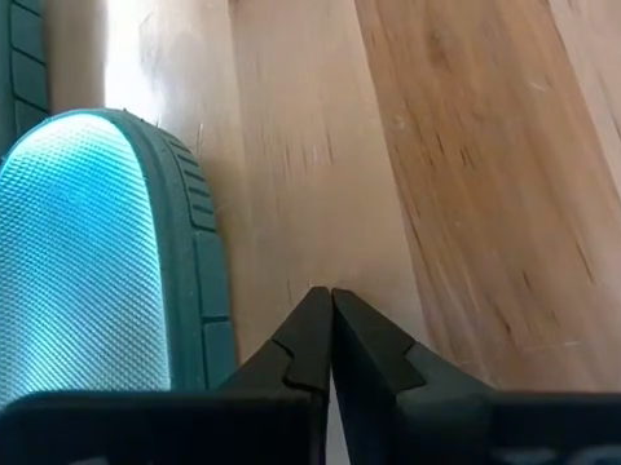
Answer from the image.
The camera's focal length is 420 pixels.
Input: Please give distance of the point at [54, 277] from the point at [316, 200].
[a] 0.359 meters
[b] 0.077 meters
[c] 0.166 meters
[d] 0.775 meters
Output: b
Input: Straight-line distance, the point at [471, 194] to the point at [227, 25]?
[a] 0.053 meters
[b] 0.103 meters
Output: b
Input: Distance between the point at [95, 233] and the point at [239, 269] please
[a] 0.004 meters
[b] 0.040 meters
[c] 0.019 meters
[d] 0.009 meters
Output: b
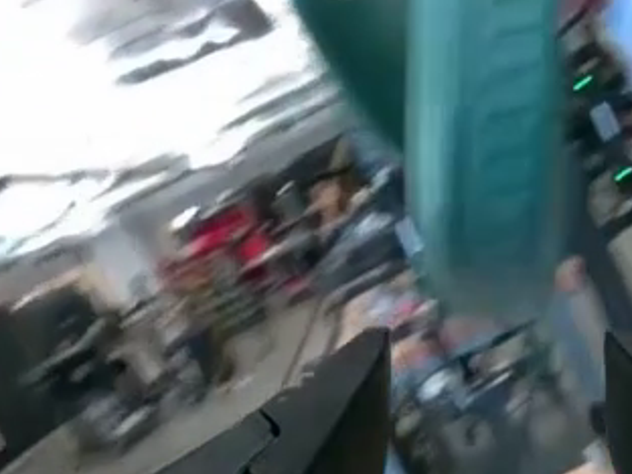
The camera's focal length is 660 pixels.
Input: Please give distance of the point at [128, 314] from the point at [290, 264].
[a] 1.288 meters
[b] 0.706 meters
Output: a
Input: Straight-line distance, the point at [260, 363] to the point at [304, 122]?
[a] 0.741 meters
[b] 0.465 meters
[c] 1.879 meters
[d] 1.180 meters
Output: c
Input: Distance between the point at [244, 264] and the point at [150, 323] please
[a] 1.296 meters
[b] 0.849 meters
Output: b
